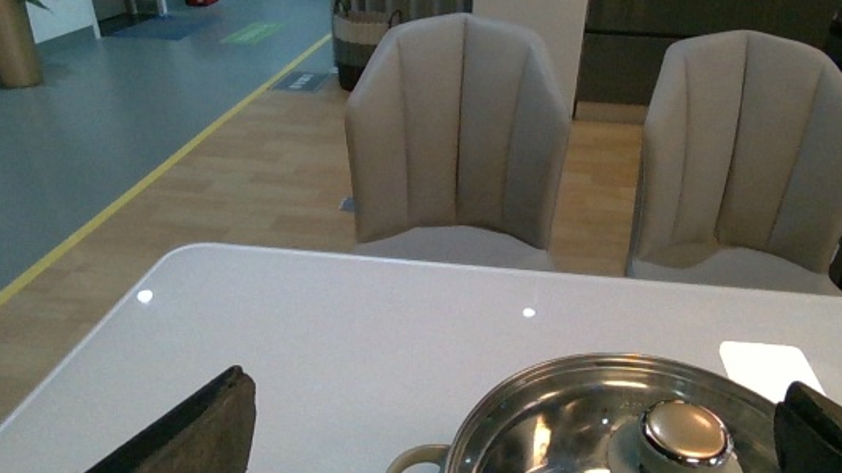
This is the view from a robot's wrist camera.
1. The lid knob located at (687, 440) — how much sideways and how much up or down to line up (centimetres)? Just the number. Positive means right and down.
(10.4, 15.9)
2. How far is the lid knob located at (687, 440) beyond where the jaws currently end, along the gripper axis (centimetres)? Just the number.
14.5
